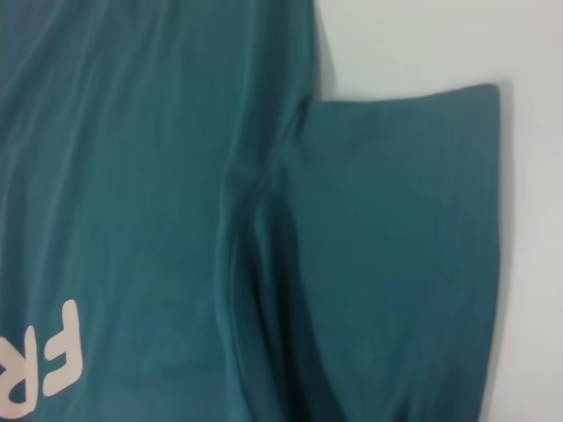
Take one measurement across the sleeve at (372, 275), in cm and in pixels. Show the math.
Real size ≈ 7.9 cm
Edges: (288, 275), (497, 275)
Size in the image = 497 - 288 = 209 px
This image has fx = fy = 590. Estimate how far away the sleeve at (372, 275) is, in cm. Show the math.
Distance = focal length * real size / size in the image = 590 * 7.9 / 209 = 22.3 cm
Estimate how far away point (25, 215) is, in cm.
37.8
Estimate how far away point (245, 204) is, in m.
0.262
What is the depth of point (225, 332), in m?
0.248
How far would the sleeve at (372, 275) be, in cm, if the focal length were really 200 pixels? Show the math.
Distance = focal length * real size / size in the image = 200 * 7.9 / 209 = 7.6 cm
